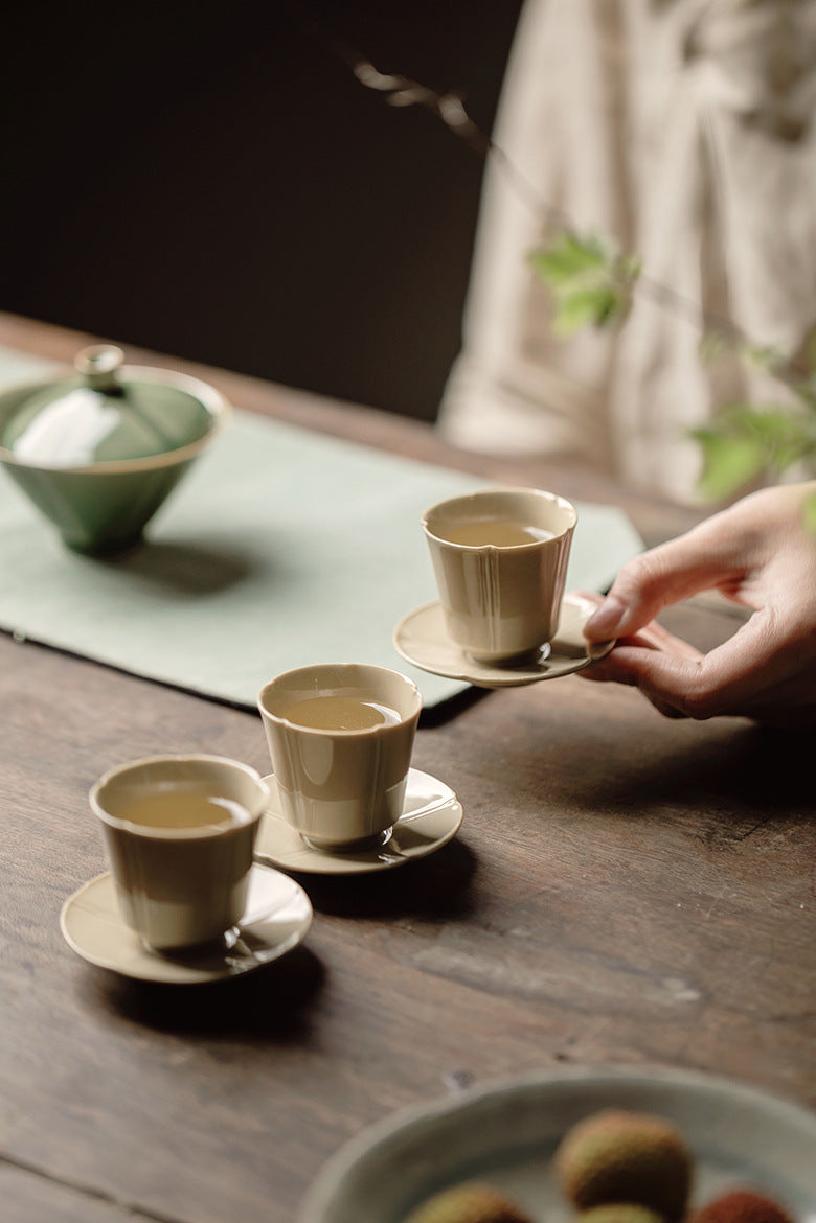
> Find the depth of the beige ceramic teacup at x=181, y=846. Report lengths in centimetres. No need to be exact. Write numbers in words.
sixty-nine centimetres
> Depth of pixel x=26, y=1038 from the viewer (centimetres)? No need to be exact. Write numbers in words.
seventy centimetres
> Depth ordering question: pixel x=675, y=828 in front of pixel x=46, y=1019 relative to the camera? Return a boolean.
false
> From where this photo was taken, how far away is the ceramic saucer at x=136, y=961 (centimetres)? No need to be exact. Write numbers in words.
seventy-one centimetres
> If I'm looking through this camera, how far away is pixel x=359, y=809 (centimetres)? No need to be exact. Write numbers in words.
seventy-seven centimetres
